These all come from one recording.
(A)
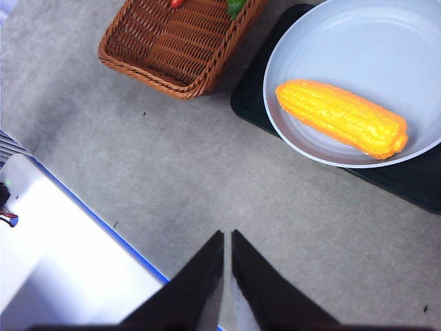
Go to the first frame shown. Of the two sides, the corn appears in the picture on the right.
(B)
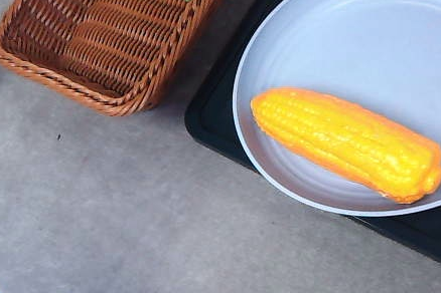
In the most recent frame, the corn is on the right.
